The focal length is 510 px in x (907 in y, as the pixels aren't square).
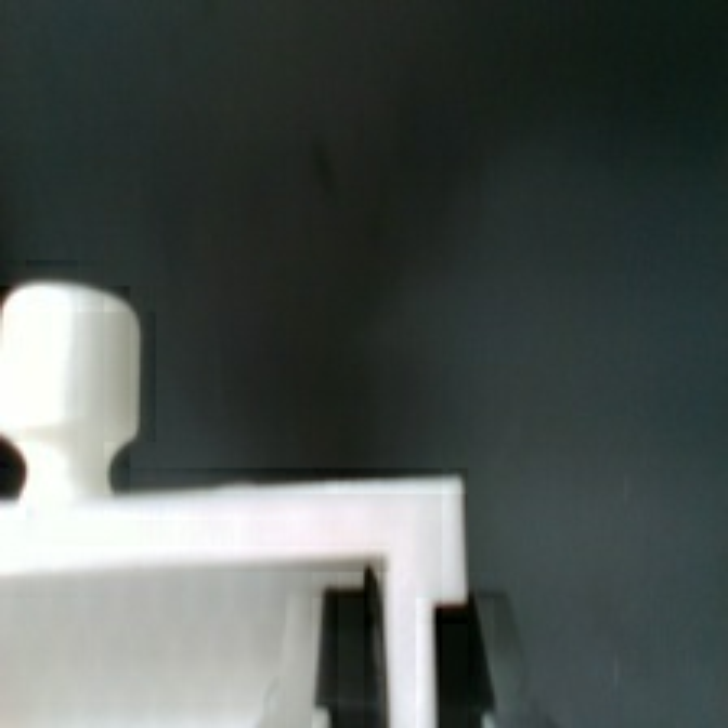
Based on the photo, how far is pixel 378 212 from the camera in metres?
0.120

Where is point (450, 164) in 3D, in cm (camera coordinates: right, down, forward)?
(1.8, -2.5, 11.6)

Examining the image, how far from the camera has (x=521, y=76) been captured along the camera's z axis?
0.111 meters

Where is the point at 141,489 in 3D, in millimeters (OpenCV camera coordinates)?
(-63, 20, 142)

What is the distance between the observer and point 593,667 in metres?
0.134

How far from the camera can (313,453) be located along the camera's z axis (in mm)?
134

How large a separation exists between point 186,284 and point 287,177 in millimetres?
31

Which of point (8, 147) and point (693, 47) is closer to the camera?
point (693, 47)

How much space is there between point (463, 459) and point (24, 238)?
0.118 m

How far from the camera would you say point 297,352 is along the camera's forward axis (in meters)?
0.129

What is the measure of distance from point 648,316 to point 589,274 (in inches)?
0.56

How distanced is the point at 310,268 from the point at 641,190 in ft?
0.246

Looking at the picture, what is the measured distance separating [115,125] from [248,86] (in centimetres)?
3.4

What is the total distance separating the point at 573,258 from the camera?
0.116m

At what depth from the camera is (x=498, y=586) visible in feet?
0.438

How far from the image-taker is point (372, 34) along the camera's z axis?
0.372 feet

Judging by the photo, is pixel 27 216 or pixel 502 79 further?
pixel 27 216

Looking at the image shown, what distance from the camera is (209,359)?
0.436 feet

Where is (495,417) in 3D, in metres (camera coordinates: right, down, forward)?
(0.031, 0.008, 0.125)

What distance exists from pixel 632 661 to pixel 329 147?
10.6cm
